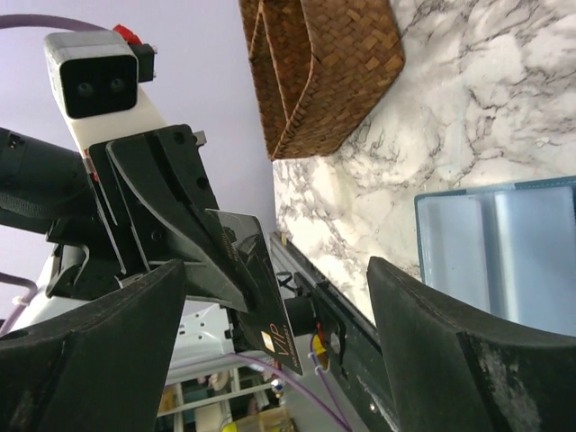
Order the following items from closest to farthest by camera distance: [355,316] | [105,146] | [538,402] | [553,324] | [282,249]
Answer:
1. [538,402]
2. [553,324]
3. [105,146]
4. [355,316]
5. [282,249]

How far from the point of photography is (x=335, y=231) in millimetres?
477

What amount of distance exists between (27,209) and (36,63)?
52.7cm

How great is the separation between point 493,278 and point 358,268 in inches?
8.44

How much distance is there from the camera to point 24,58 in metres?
0.611

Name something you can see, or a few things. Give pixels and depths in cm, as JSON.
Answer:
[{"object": "dark credit card marked VIP", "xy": [256, 288], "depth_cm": 17.4}, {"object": "brown woven basket", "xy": [324, 63], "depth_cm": 27.0}]

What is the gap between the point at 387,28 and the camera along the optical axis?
0.940ft

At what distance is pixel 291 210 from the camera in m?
0.660

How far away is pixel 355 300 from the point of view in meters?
0.446

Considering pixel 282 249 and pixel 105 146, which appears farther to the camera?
pixel 282 249

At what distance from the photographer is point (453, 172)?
0.841 feet

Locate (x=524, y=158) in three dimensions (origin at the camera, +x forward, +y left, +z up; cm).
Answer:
(20.1, -13.4, 3.4)

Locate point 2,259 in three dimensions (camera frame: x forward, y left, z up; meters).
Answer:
(0.671, 0.554, -0.080)

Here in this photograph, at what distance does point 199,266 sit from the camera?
201mm

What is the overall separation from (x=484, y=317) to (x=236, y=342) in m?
0.471

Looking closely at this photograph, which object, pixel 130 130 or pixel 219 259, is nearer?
pixel 219 259

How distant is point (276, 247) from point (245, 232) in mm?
646

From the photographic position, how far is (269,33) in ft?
1.214
